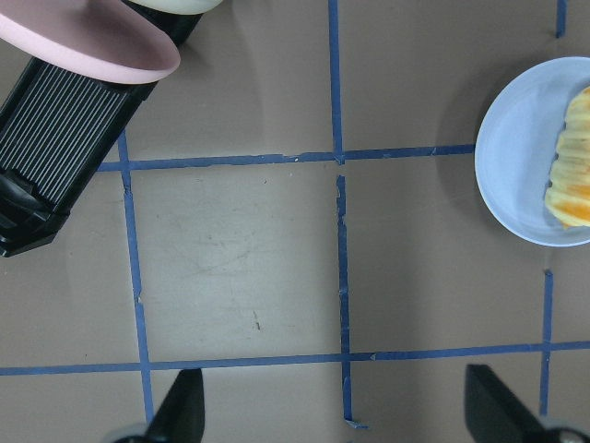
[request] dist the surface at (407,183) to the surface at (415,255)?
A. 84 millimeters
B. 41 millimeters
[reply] A
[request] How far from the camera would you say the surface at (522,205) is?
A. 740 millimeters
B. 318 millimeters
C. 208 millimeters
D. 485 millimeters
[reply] D
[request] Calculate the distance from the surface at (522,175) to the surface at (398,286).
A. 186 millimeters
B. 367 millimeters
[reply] A
